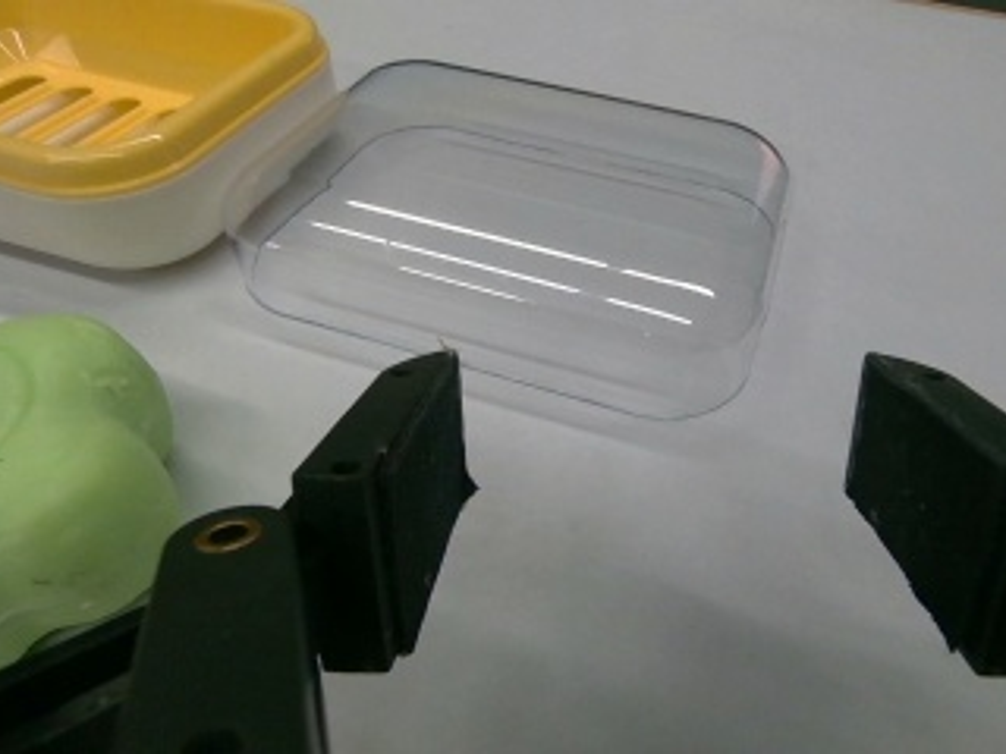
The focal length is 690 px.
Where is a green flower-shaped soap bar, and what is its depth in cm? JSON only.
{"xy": [58, 510], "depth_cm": 9.5}
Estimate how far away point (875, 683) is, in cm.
11.7
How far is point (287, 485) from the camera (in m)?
0.14
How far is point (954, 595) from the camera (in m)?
0.08
